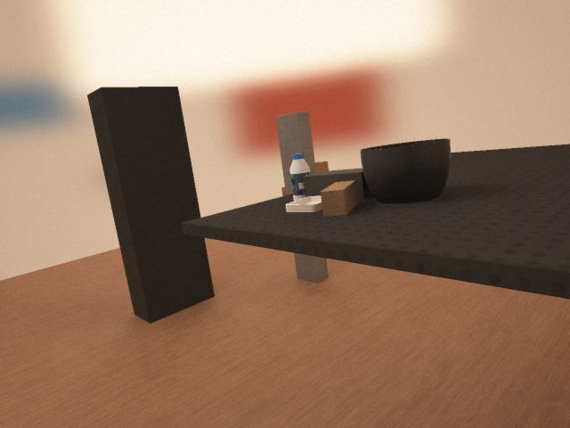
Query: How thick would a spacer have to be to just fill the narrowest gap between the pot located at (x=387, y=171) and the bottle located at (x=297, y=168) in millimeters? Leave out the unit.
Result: 168
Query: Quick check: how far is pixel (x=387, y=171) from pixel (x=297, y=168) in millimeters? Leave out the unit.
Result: 283
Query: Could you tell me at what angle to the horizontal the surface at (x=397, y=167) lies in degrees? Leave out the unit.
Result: 85
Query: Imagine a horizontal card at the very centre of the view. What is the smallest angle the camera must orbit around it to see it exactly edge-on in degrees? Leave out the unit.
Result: 10
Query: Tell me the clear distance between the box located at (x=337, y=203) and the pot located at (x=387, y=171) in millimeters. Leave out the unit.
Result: 20
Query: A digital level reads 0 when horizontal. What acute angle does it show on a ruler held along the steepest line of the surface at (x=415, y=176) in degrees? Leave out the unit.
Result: 78
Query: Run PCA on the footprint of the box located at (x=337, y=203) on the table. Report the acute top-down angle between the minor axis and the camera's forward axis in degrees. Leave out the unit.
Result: 69
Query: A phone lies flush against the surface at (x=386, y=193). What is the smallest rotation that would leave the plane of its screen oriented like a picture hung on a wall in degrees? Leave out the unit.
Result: 23
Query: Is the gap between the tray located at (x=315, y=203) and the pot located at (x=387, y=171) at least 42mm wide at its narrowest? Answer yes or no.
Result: yes
